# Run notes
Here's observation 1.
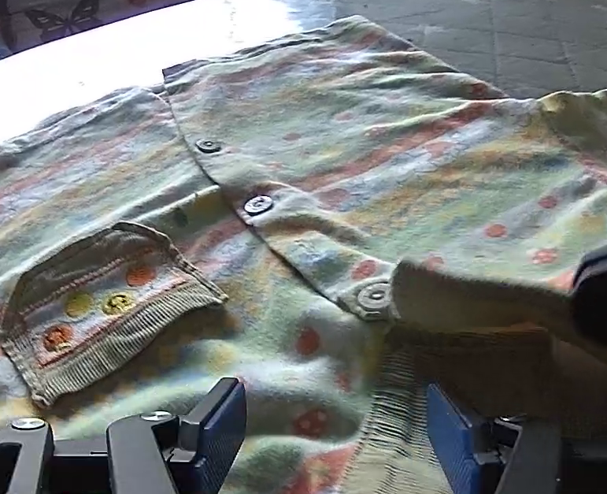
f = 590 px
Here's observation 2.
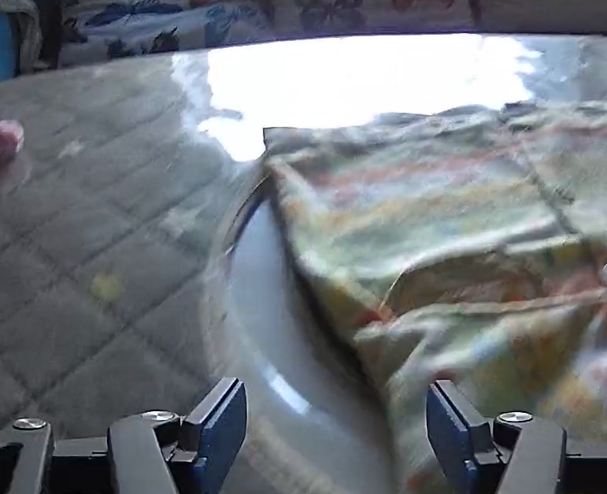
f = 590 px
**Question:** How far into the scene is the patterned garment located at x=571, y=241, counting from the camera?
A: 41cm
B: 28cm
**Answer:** B

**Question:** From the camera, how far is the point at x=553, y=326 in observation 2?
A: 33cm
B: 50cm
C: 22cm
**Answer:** C

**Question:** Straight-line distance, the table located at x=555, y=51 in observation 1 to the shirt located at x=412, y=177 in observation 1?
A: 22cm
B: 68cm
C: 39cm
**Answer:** A

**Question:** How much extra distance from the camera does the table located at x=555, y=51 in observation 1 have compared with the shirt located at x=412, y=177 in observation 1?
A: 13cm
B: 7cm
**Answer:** A

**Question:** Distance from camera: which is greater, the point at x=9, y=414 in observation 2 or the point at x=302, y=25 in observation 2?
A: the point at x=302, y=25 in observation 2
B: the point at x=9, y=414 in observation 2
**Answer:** A

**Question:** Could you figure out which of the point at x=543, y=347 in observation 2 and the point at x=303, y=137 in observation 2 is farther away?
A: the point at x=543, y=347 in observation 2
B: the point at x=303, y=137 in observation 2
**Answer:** B

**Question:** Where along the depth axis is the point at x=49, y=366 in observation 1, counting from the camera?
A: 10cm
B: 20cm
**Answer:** B

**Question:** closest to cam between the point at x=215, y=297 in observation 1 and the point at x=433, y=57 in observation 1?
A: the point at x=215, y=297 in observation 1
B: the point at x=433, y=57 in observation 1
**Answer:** A

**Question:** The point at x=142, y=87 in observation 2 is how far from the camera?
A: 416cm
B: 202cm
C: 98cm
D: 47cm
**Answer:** D

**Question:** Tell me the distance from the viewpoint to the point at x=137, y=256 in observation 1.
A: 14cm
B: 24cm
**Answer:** B

